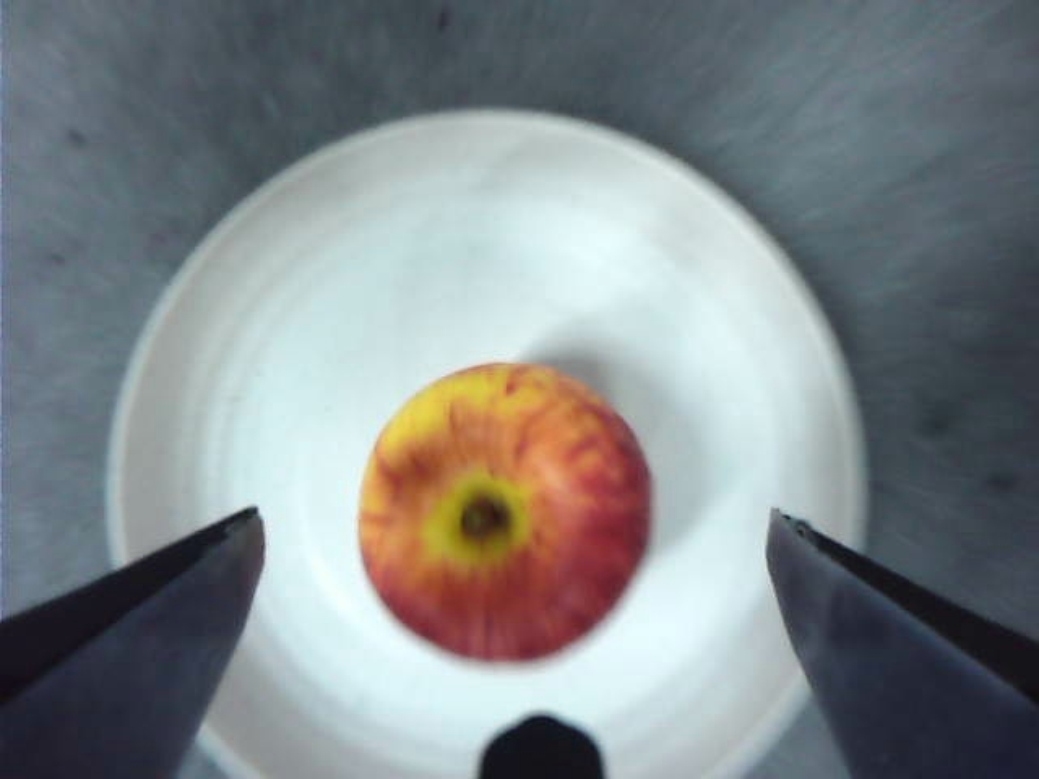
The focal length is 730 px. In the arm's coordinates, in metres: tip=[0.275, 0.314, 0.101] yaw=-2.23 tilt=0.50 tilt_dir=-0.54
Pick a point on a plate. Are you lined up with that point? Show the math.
Plate: pixel (489, 245)
Spot straight below the gripper: (536, 523)
Offset right in the image ~ -0.018 m
Offset up in the image ~ 0.079 m
Image right, in the arm's axes = (cos(yaw), sin(yaw)) = (cos(-2.23), sin(-2.23)) = (-0.612, -0.790)
Image up, in the arm's axes = (-sin(yaw), cos(yaw)) = (0.790, -0.612)
Move = offset right * image right + offset up * image up = -0.018 * (-0.612, -0.790) + 0.079 * (0.790, -0.612) = (0.073, -0.034) m
Target = tip + move = (0.275, 0.314) + (0.073, -0.034) = (0.348, 0.280) m
Length of the move = sqrt(0.073**2 + (-0.034)**2) = 0.081 m
Lined up (within 0.02 m)? 0.081 >= 0.02, so no
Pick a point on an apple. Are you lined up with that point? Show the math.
Apple: pixel (502, 510)
Spot straight below the gripper: (536, 523)
Offset right in the image ~ -0.008 m
Offset up in the image ~ 0.002 m
Image right, in the arm's axes = (cos(yaw), sin(yaw)) = (cos(-2.23), sin(-2.23)) = (-0.612, -0.790)
Image up, in the arm's axes = (-sin(yaw), cos(yaw)) = (0.790, -0.612)
Move = offset right * image right + offset up * image up = -0.008 * (-0.612, -0.790) + 0.002 * (0.790, -0.612) = (0.006, 0.005) m
Target = tip + move = (0.275, 0.314) + (0.006, 0.005) = (0.281, 0.319) m
Length of the move = sqrt(0.006**2 + 0.005**2) = 0.008 m
Lined up (within 0.02 m)? 0.008 < 0.02, so yes
